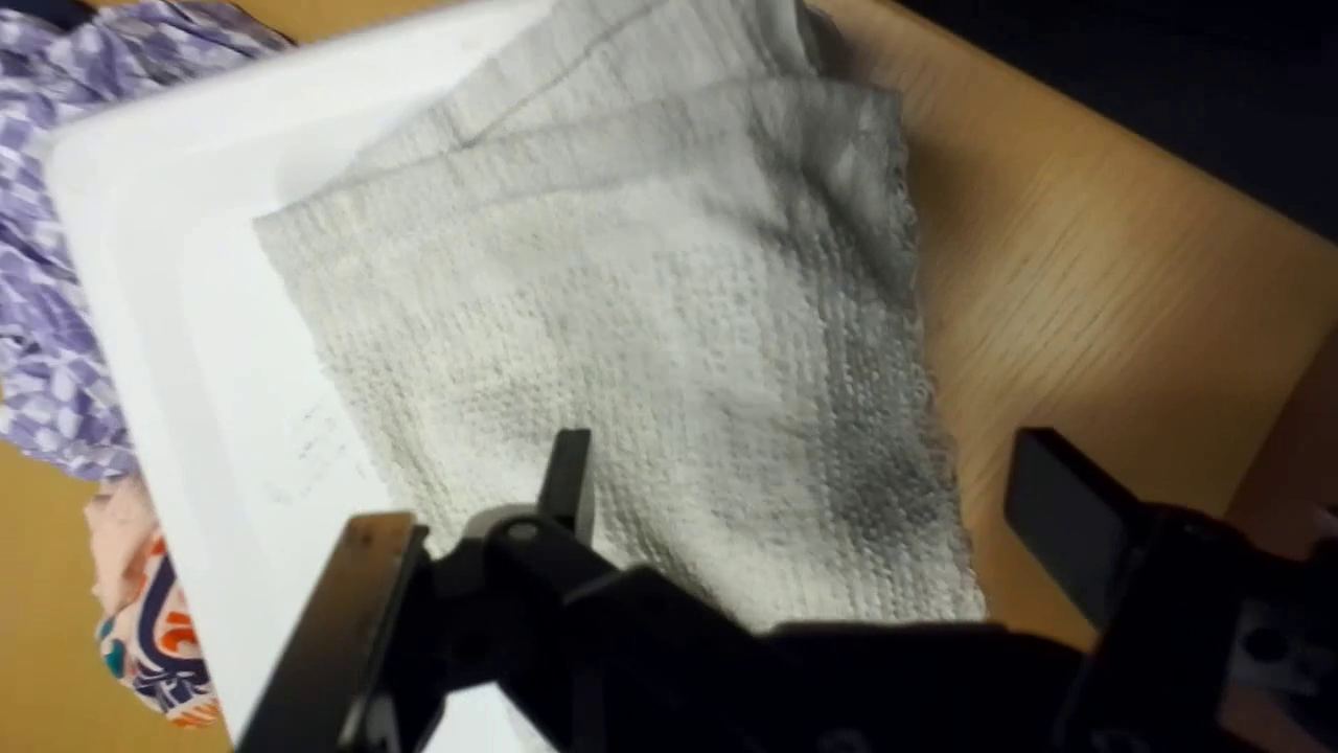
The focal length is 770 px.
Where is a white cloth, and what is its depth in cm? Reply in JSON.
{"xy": [606, 257], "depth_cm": 21.8}
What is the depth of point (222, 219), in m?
0.26
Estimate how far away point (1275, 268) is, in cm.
31.1
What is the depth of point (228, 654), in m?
0.32
